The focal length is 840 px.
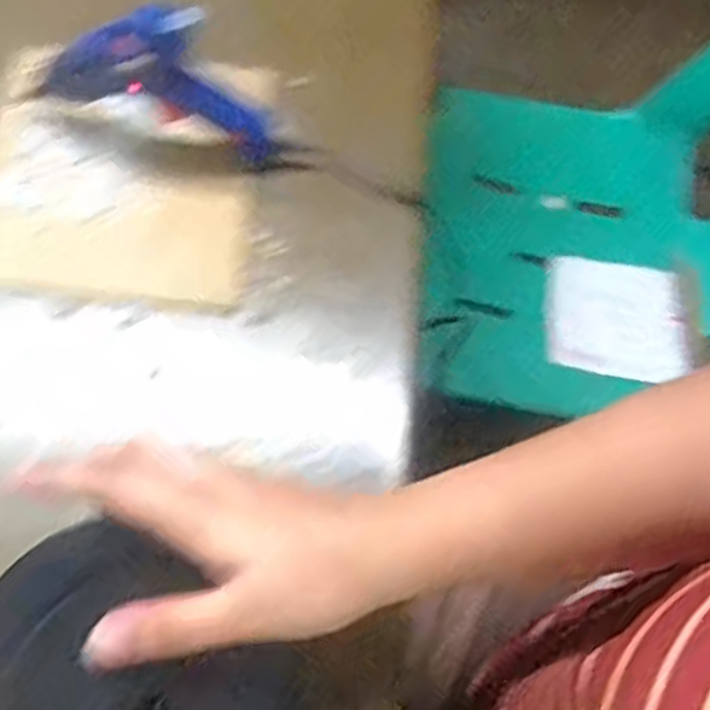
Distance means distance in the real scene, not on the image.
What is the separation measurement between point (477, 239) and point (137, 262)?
1.396ft

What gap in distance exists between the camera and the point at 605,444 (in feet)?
1.158

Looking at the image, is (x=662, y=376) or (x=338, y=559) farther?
(x=662, y=376)

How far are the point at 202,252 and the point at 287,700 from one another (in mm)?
245

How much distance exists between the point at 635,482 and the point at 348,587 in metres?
0.126

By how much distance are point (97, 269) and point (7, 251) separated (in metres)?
0.049

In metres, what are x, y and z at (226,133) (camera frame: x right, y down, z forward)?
(-0.073, -0.127, 0.476)

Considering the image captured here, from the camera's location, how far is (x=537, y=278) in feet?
2.727

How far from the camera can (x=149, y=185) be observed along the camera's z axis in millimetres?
482

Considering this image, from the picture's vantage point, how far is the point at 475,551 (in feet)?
1.078

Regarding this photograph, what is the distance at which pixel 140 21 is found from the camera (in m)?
0.428

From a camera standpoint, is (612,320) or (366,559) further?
(612,320)

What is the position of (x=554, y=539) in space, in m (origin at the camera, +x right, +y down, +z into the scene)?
(0.081, 0.075, 0.339)

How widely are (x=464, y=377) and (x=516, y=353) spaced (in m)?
0.061

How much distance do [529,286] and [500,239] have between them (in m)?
0.057

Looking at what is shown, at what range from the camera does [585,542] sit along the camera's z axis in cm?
34.3

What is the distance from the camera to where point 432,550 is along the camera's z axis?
32.5 centimetres

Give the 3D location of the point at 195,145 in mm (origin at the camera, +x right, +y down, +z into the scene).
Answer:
(-92, -121, 482)

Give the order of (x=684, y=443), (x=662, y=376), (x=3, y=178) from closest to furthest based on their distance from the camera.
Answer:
(x=684, y=443) → (x=3, y=178) → (x=662, y=376)

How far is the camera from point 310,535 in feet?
1.048

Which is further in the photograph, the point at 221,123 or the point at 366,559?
the point at 221,123

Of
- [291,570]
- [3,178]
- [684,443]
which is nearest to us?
[291,570]

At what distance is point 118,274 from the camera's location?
0.475 meters
